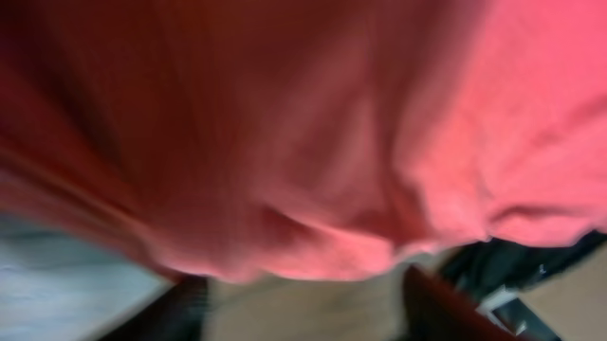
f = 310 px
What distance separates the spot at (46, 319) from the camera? 7.8 cm
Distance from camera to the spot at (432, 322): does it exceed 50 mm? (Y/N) Y
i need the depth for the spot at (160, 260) 8.1 cm
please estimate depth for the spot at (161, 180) 6.9 cm
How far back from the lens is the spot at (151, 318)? 6.1 cm
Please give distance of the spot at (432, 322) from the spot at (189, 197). 6.3 cm
